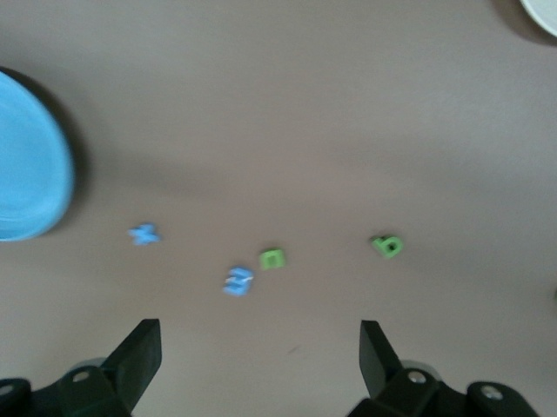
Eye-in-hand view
[request] Still short of the blue plate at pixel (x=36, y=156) after the jaws advance 0.35 m straight ahead?
[reply] No
[request] Is the blue plate rightward of where the gripper currently is?
[reply] No
[request] camera view, up or down, to get the fingers pointed at the blue plate
[reply] I'd say up.
